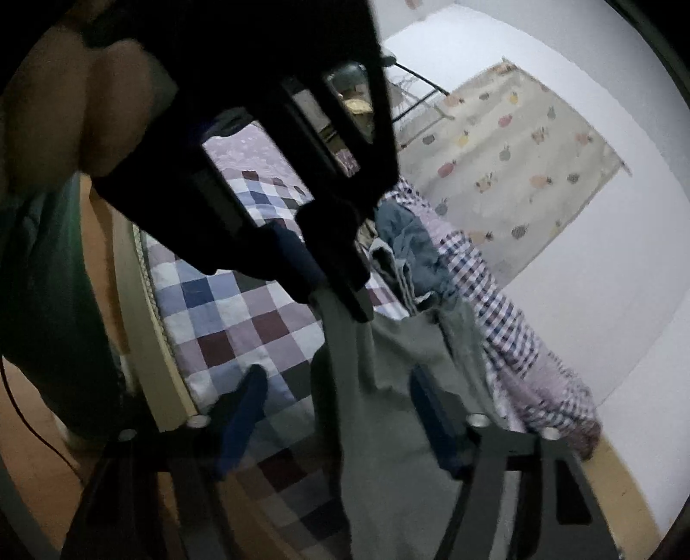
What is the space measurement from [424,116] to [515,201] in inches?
33.01

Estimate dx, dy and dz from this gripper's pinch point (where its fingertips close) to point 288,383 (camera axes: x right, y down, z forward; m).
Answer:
(-0.037, 0.023, 0.049)

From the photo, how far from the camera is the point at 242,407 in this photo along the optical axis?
8.8 cm

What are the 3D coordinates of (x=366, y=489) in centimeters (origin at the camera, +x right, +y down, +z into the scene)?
(1.8, 13.0, 14.7)

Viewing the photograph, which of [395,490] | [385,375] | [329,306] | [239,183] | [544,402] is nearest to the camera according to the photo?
[329,306]

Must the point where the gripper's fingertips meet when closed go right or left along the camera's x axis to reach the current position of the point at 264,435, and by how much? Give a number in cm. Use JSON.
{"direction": "left", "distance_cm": 5.1}

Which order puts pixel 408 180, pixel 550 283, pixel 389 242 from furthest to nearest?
1. pixel 408 180
2. pixel 550 283
3. pixel 389 242

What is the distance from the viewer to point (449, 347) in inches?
15.54

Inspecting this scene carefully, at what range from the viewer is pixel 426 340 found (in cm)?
32.0

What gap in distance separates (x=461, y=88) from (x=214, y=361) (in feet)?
6.99

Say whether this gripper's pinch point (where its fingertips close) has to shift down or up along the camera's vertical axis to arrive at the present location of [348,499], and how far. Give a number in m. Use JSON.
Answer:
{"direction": "down", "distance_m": 0.095}

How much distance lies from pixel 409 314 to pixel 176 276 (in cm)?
31.5

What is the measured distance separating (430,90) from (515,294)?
1469mm

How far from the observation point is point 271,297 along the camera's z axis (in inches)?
8.45

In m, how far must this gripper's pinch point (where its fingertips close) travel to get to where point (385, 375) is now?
0.10

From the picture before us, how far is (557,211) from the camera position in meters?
1.12

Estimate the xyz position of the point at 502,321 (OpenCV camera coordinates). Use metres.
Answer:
(0.633, 0.090, 0.897)

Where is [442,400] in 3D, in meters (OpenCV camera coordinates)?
(0.038, 0.038, 0.088)

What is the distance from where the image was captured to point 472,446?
6.6 cm

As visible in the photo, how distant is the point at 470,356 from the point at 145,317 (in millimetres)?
546

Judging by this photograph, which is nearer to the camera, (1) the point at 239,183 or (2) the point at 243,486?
(2) the point at 243,486

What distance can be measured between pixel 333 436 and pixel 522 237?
61.94 inches

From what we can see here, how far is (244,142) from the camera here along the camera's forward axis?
0.34m

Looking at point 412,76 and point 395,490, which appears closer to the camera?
point 395,490

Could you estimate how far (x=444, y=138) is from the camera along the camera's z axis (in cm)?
140.2

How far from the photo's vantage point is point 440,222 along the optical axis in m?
1.04

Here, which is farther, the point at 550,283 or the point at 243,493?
the point at 550,283
